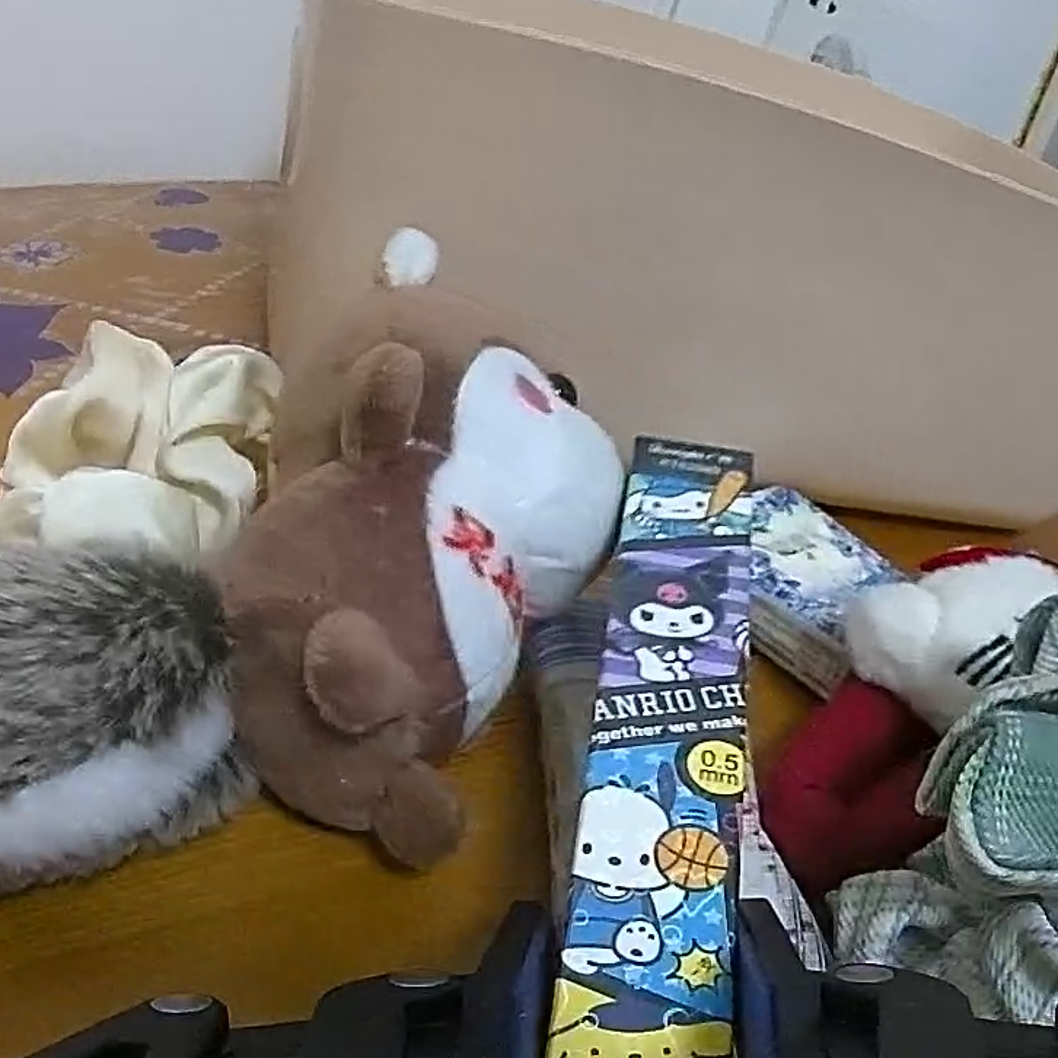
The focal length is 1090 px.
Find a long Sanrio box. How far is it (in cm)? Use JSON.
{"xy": [656, 822], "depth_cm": 14.3}
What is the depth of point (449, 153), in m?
0.22
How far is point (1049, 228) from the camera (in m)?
0.26
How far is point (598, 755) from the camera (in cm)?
15.1
